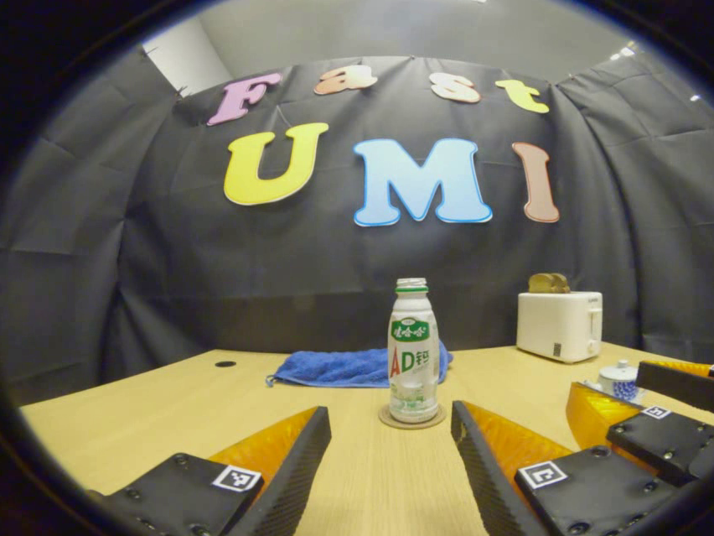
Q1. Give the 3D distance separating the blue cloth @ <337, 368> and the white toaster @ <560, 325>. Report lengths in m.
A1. 0.486 meters

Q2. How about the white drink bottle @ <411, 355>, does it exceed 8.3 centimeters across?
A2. no

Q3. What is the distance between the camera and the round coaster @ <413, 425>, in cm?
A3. 31.8 centimeters

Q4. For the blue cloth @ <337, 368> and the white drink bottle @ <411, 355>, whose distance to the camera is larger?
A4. the blue cloth

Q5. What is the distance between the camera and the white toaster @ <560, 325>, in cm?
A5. 49.0 centimeters

